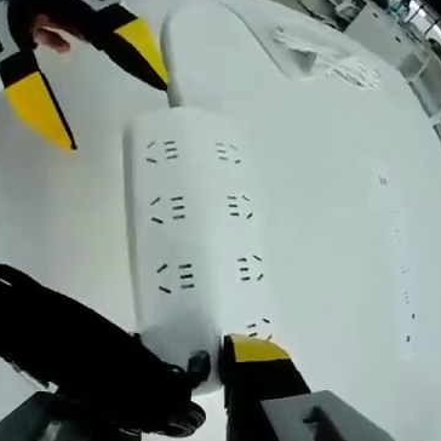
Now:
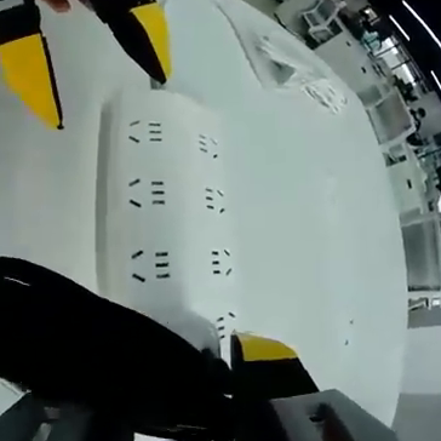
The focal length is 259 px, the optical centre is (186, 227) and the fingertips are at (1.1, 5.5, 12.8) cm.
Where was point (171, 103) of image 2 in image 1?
[185, 117]
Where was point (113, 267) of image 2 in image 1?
[142, 281]
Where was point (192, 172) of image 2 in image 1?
[210, 182]
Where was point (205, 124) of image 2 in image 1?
[223, 131]
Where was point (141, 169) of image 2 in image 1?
[160, 187]
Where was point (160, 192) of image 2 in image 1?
[180, 206]
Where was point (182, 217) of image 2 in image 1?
[203, 228]
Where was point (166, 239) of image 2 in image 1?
[189, 251]
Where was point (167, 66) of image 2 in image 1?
[166, 74]
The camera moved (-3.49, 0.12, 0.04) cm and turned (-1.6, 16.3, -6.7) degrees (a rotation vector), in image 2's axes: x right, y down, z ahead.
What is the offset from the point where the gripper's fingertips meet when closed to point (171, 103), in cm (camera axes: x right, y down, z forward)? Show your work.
Same point in image 1: (185, 117)
Lens distortion: large, but it has little effect on this depth
With the camera's turn undone = (185, 117) rotated by (1.6, -16.3, 6.7) degrees = (123, 100)
Shift in x = 123 - 171 = -48 px
Pixels from centre = 123 - 186 = -63 px
Depth = (focal length * move right - pixels from centre * move ahead) / shift = (259 * (-3.49) - (-63) * 0.04) / (-48) = (-903.91 - (-2.52)) / (-48) = -901.39 / (-48) = 18.8 cm
Right of the camera ~ -1.2 cm
Down from the camera ~ -9.8 cm
Offset = (right, down, depth) - fingertips = (-1.2, -9.8, 18.8) - (1.1, 5.5, 12.8) = (-2.3, -15.3, 6.0) cm
Is that point where the fingertips would close? no
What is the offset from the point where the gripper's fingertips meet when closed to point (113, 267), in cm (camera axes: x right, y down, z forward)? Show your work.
Same point in image 1: (142, 281)
Lens distortion: small
With the camera's turn undone = (142, 281) rotated by (1.6, -16.3, 6.7) degrees = (54, 268)
Shift in x = 54 - 113 = -59 px
Pixels from centre = 54 - 186 = -132 px
Depth = (focal length * move right - pixels from centre * move ahead) / shift = (259 * (-3.49) - (-132) * 0.04) / (-59) = (-903.91 - (-5.28)) / (-59) = -898.63 / (-59) = 15.2 cm
Right of the camera = (x - centre x) * depth / focal length = (113 - 186) * 15.2 / 259 = -4.3 cm
Down from the camera = (y - centre y) * depth / focal length = (267 - 227) * 15.2 / 259 = 2.3 cm
Offset = (right, down, depth) - fingertips = (-4.3, 2.3, 15.2) - (1.1, 5.5, 12.8) = (-5.4, -3.2, 2.4) cm
Is that point where the fingertips would close? no
